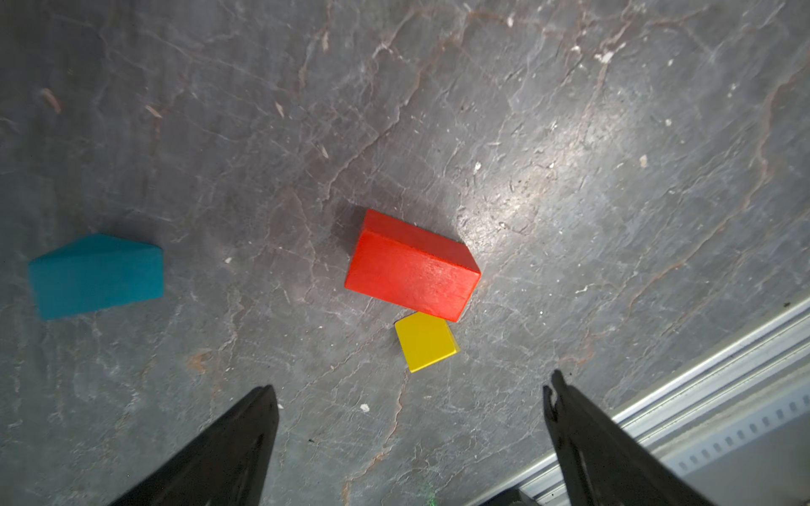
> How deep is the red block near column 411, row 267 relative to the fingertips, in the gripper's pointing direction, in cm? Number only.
5
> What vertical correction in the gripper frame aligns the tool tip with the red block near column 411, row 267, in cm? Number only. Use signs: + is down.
-2
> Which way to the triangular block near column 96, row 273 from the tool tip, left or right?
left
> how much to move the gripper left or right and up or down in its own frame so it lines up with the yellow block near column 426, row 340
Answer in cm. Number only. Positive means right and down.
[1, 4]
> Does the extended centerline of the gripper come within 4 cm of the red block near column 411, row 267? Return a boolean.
true
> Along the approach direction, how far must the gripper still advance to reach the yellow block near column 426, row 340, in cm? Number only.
7
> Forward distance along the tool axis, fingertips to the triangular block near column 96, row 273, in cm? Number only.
5
